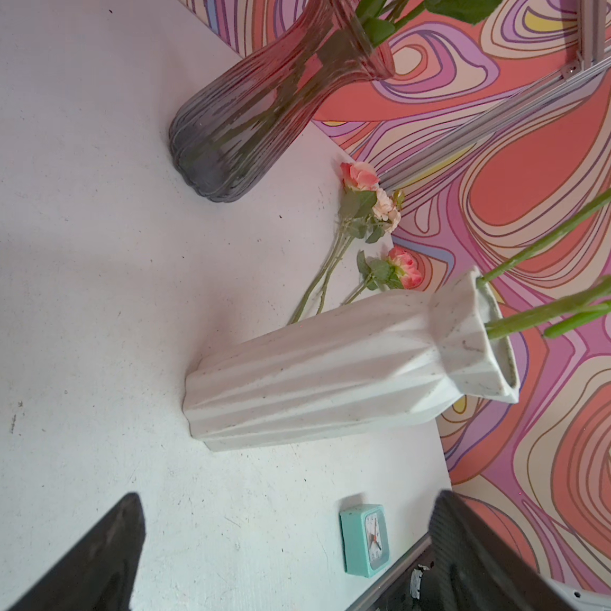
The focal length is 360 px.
How far ahead along the tool axis is the white vase from the TCP in centimetres?

10.3 centimeters

how much left or right till im lined up with the white vase
Give it in centimetres.

5.0 centimeters to the right

